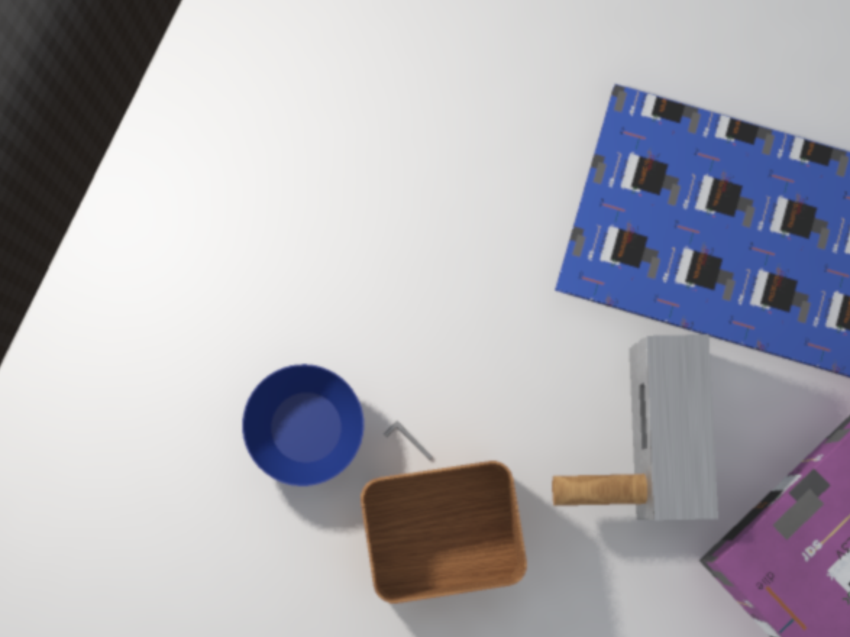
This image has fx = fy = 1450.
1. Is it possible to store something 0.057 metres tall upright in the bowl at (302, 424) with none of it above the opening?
no
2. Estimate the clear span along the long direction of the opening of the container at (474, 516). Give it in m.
0.106 metres
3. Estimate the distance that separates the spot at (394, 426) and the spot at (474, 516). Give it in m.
0.090 metres
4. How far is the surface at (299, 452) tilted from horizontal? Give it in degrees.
1 degree
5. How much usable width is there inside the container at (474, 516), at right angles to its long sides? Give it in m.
0.085 metres
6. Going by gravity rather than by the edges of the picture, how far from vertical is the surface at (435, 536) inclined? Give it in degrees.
90 degrees
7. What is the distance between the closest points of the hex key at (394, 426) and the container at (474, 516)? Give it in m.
0.009 metres
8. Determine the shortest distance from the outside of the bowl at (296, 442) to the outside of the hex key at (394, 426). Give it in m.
0.027 metres
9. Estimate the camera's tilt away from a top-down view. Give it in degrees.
8 degrees
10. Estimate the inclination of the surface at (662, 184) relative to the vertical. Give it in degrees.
90 degrees
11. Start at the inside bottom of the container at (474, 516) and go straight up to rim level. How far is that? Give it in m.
0.065 metres
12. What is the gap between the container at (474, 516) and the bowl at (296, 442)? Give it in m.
0.019 metres
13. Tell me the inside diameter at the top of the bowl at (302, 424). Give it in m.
0.087 metres
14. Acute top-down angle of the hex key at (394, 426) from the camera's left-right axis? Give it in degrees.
45 degrees
